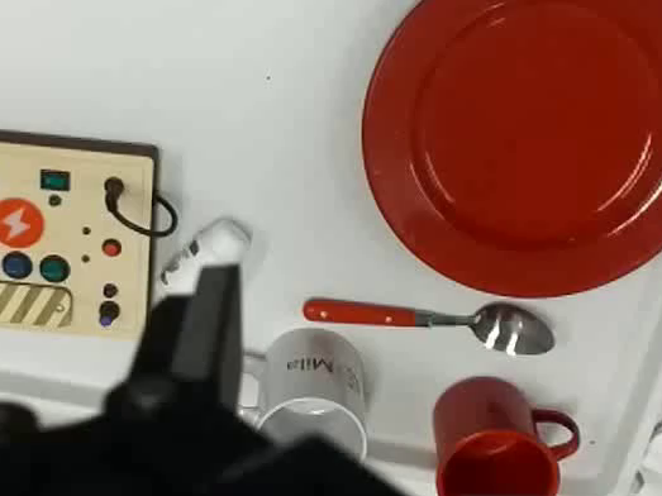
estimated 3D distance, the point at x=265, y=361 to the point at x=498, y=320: 18.8 centimeters
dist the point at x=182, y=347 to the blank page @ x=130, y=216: not in this picture
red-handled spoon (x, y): x=366, y=313
